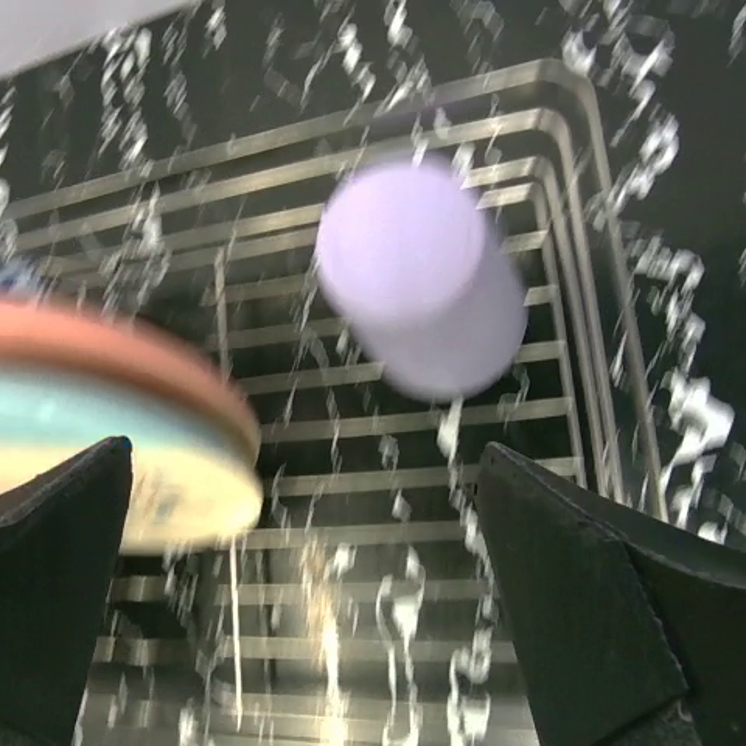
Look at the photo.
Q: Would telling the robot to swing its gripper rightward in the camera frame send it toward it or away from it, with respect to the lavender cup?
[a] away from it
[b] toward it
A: b
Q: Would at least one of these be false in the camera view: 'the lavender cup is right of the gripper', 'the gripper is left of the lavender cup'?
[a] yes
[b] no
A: b
